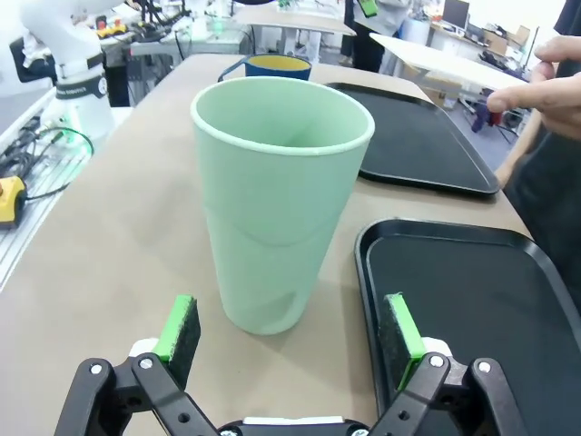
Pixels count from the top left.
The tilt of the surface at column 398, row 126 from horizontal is 1°.
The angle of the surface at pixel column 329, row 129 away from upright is 3°.
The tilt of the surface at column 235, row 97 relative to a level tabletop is 90°.
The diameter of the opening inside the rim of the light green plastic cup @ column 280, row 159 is 83 mm.
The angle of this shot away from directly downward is 49°.
